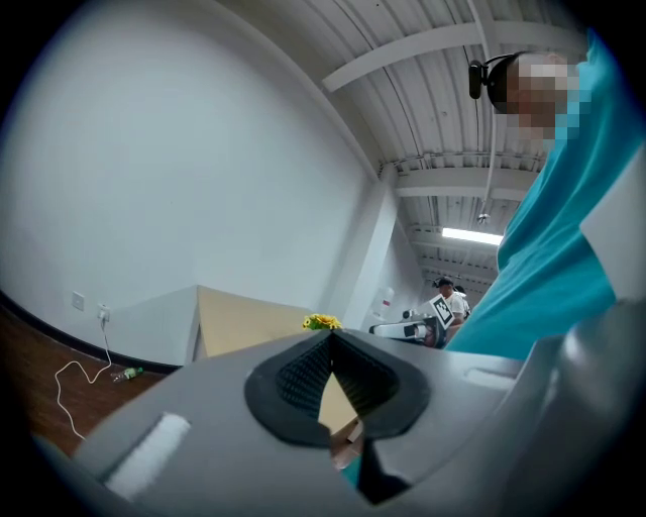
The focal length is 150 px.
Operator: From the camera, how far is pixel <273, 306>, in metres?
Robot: Around 1.08 m.
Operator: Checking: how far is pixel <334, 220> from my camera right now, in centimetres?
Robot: Around 153 cm.
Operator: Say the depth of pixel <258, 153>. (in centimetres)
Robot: Around 87 cm.
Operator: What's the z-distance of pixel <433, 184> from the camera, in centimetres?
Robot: Around 160 cm.
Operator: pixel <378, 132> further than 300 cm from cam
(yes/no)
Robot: No.
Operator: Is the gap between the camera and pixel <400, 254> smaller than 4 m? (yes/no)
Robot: Yes.
